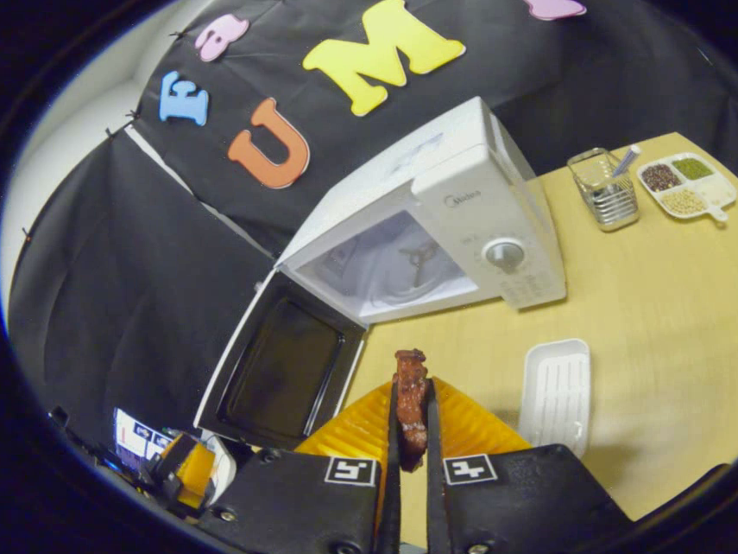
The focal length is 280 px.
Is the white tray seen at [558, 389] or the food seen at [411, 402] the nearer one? food
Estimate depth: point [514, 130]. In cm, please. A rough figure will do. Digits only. 51
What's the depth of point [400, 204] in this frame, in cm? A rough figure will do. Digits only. 28
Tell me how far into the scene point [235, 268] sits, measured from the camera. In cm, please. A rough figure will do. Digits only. 110
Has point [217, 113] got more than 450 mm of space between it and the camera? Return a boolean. True
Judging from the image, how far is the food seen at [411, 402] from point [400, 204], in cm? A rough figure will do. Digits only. 23
